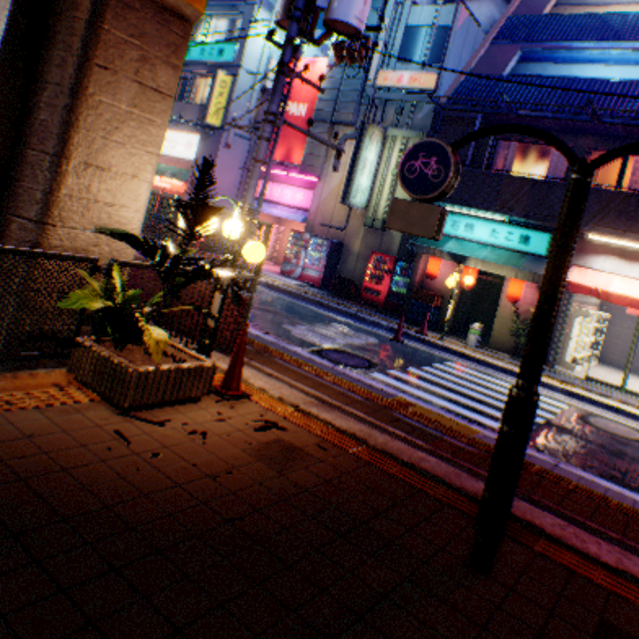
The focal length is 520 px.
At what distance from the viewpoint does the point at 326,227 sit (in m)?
22.6

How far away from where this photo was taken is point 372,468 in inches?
214

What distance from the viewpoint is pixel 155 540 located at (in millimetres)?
3730

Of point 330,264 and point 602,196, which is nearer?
point 602,196

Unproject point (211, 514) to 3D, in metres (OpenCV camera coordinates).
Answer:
(-0.74, 1.37, 4.13)

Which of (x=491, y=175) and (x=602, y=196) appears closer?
(x=602, y=196)

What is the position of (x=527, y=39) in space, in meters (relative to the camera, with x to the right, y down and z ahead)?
(7.28, -9.80, 16.41)

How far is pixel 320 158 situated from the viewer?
22.4 m

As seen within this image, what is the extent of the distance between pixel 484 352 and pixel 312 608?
43.1ft

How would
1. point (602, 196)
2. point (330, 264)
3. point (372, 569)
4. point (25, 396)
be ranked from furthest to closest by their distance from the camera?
point (330, 264)
point (602, 196)
point (25, 396)
point (372, 569)

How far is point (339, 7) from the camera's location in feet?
29.0

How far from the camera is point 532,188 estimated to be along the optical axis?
1430cm

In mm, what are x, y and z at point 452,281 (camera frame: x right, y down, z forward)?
(3956, -1154, 14973)

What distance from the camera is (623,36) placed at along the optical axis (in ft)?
48.0

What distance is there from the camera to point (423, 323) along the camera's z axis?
16007 mm

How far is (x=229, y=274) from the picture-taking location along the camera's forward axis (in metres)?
5.69

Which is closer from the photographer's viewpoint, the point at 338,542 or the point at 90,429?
the point at 338,542

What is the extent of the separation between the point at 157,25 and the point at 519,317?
1352 centimetres

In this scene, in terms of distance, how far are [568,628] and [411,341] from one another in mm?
12100

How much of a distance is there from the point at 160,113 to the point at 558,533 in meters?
6.68

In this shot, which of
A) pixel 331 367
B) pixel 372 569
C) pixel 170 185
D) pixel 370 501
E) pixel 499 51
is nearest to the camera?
pixel 372 569

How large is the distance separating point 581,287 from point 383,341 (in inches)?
226

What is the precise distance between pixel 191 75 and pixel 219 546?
27561 millimetres
